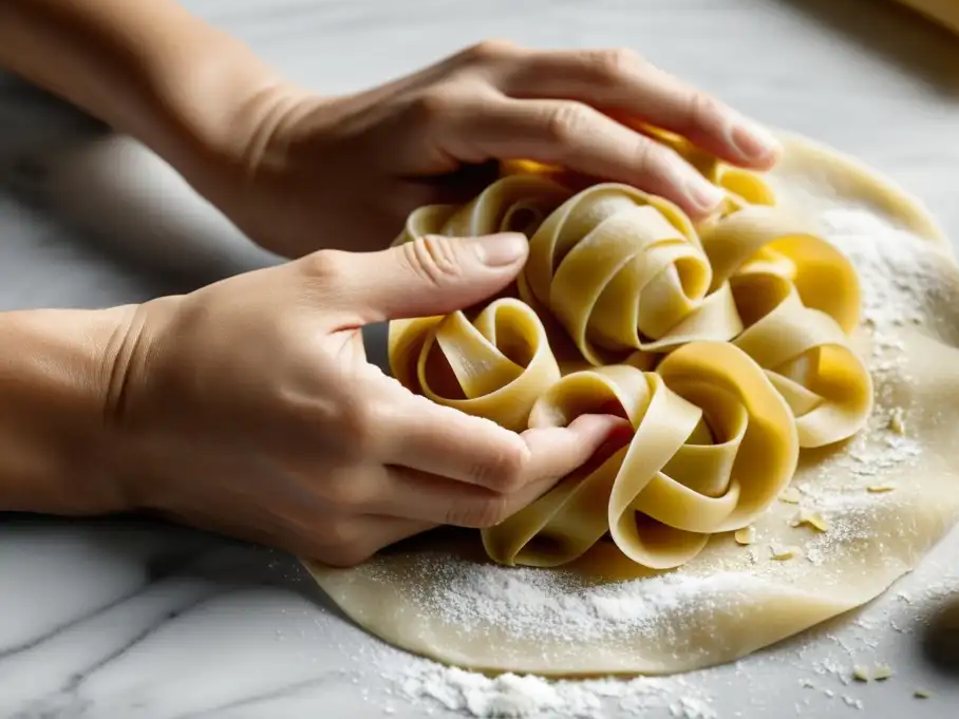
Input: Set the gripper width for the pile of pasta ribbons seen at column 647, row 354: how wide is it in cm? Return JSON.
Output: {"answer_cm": 15.8}
